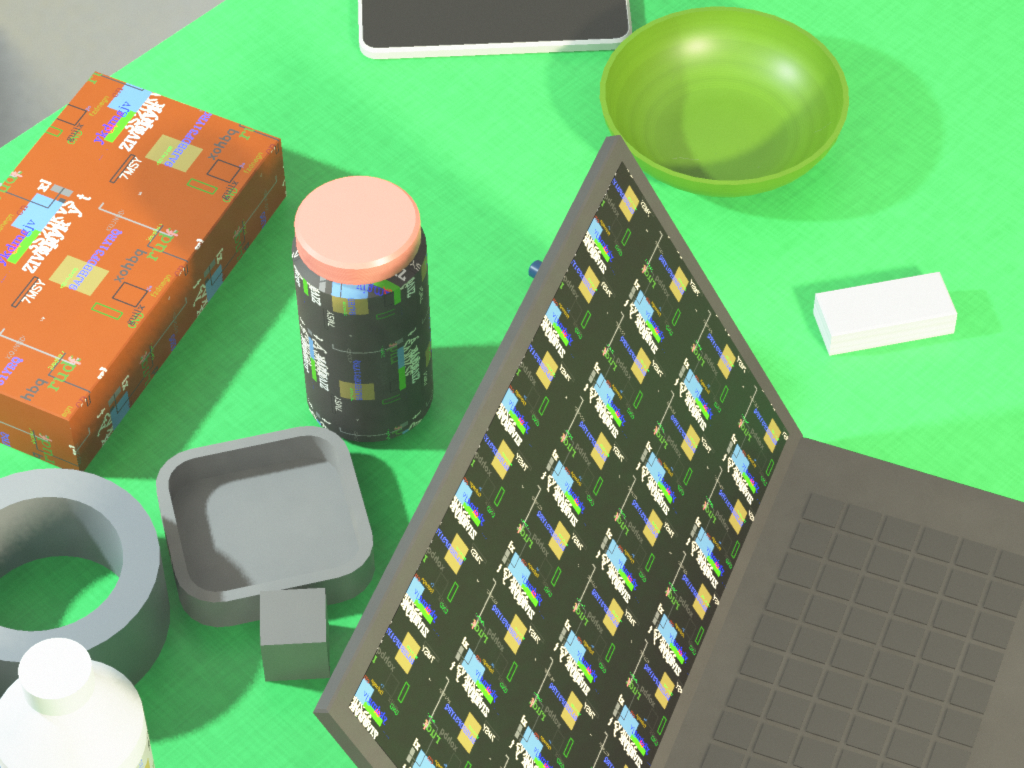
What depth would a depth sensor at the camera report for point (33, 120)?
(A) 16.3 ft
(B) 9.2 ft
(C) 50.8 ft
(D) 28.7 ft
B
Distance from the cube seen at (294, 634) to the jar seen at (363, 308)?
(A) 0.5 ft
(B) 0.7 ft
A
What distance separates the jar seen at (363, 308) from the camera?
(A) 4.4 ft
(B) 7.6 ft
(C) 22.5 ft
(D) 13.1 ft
A
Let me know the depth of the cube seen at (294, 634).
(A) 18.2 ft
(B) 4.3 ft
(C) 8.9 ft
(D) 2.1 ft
B
